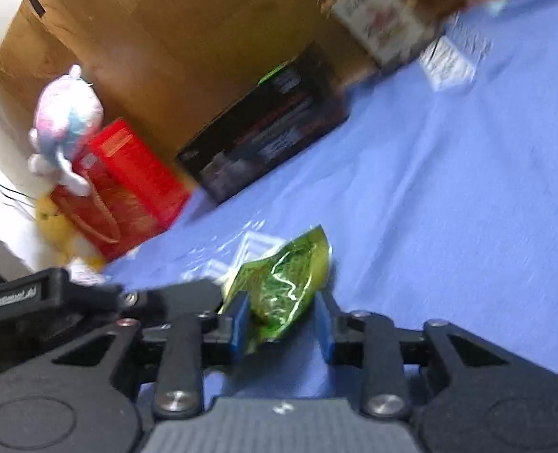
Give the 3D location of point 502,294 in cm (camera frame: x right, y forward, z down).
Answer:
(7.6, 10.3, 2.4)

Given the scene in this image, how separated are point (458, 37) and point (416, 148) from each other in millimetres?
168

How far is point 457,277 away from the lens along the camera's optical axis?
4.79 inches

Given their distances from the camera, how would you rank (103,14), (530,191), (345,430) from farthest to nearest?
(103,14)
(530,191)
(345,430)

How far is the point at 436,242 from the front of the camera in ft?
0.462

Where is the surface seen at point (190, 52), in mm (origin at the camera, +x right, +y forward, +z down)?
(-123, 439, -240)

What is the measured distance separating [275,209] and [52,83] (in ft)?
1.533

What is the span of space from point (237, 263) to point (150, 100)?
0.369 metres

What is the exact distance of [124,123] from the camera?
0.529 m

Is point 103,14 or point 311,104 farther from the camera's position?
point 103,14

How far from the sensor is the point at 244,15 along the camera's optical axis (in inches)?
15.07

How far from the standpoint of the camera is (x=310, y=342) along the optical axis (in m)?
0.143

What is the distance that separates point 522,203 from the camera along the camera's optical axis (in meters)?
0.117

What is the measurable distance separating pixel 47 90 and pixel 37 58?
10.8 centimetres

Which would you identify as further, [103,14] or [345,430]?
[103,14]

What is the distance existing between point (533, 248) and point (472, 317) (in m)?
0.034

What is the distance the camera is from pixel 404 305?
132 mm

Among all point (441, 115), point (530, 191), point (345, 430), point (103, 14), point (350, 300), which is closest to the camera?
point (345, 430)

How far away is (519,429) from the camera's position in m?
0.043

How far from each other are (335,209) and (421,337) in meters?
0.146

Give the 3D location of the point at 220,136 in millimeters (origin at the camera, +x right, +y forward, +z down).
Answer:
(-63, 372, -97)

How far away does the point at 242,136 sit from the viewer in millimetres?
367
